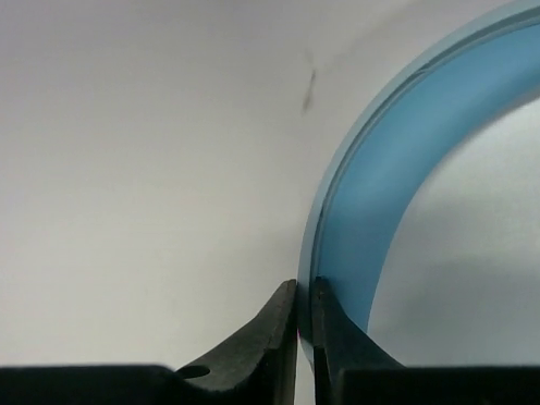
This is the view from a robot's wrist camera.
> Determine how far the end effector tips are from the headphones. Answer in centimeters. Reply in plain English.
From the fingertips, the distance to the headphones comes to 11.7 centimeters.
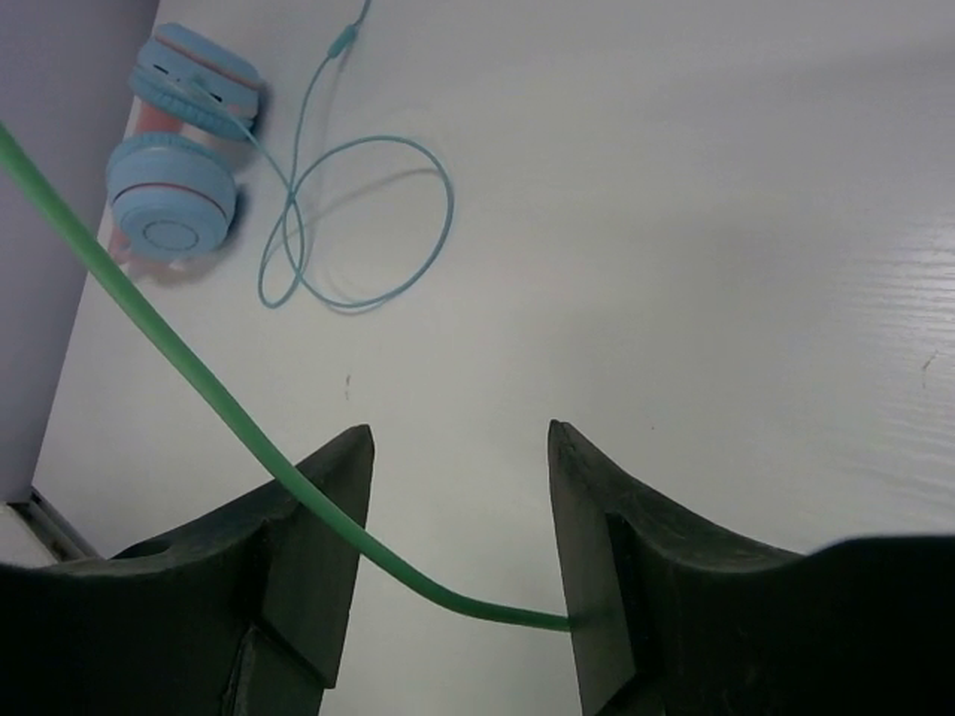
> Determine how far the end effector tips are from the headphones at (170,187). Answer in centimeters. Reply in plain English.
From the fingertips, the distance to the headphones at (170,187) comes to 30.9 centimeters.
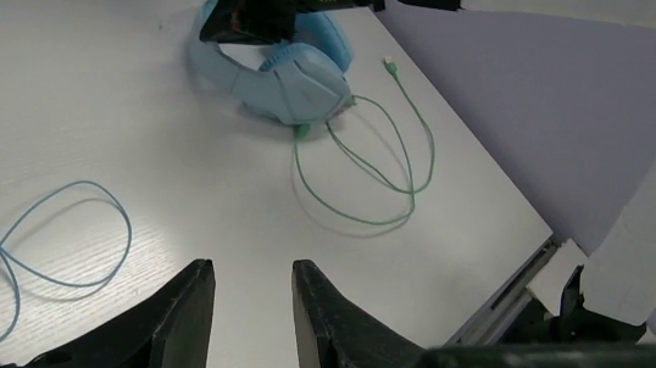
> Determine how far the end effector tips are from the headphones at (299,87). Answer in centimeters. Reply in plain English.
From the fingertips, the distance to the headphones at (299,87) comes to 42.2 centimeters.
